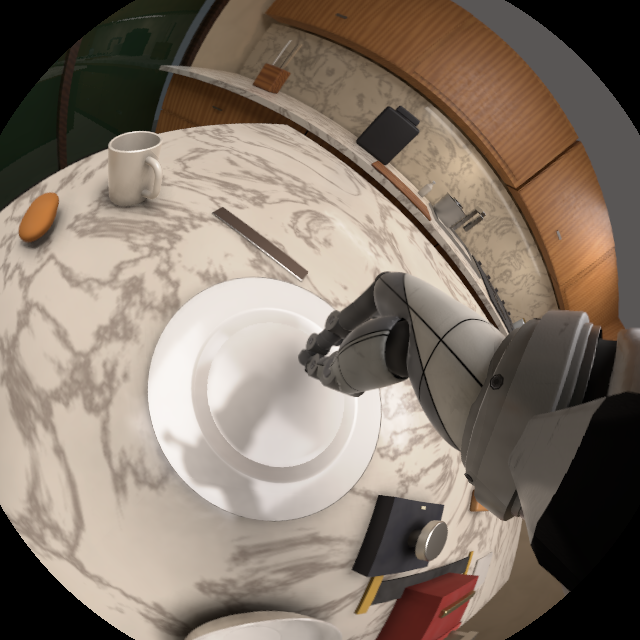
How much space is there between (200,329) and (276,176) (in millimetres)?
423

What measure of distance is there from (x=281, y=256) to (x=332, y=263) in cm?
10.7

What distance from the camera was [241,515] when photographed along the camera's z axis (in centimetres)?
13.5

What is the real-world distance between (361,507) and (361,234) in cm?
55.3

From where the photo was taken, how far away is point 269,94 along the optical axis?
36.63 inches

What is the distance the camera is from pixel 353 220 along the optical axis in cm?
53.9

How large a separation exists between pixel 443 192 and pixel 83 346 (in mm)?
2314

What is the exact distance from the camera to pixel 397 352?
8.1 centimetres

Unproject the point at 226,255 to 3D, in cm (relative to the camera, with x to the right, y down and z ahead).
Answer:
(-12.5, -8.6, 27.2)

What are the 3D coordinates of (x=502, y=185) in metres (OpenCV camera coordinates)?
(1.649, -1.215, 1.265)

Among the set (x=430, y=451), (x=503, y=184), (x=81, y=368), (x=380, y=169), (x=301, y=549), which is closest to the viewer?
(x=81, y=368)

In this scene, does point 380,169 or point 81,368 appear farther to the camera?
point 380,169

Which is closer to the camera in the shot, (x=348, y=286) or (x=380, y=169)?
(x=348, y=286)

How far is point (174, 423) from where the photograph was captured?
147 mm

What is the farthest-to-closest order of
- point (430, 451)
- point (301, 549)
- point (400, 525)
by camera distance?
point (430, 451) > point (400, 525) > point (301, 549)

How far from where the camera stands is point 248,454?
7.00 inches

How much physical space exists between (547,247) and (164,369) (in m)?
2.643

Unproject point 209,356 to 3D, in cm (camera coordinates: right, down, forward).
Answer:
(-10.9, 3.6, 19.9)

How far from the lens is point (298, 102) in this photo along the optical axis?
1.237 metres

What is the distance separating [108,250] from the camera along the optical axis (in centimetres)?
17.2

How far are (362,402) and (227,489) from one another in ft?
0.628

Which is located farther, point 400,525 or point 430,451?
point 430,451

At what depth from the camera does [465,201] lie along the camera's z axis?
154.4cm
